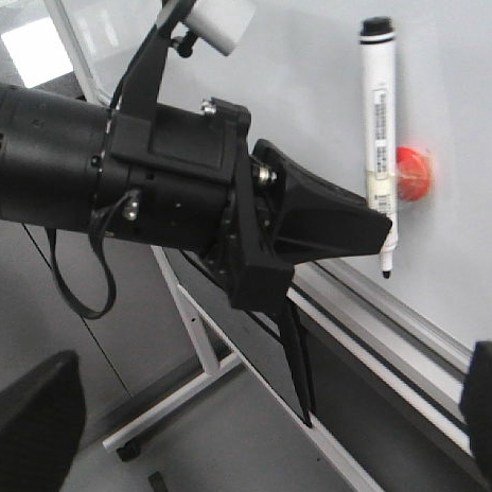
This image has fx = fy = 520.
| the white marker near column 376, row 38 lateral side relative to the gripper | Right. |
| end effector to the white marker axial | 152 millimetres. |
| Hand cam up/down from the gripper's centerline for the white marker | Up. |
